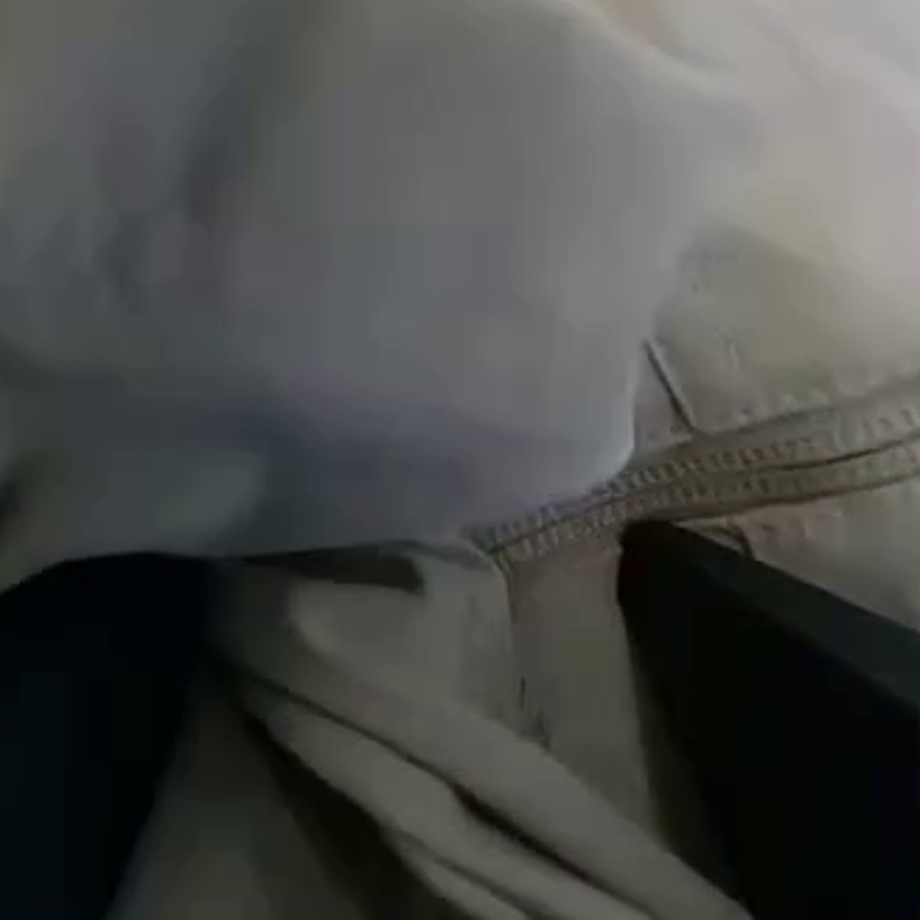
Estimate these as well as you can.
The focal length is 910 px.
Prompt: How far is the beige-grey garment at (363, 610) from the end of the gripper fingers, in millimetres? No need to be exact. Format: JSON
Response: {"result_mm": 19}

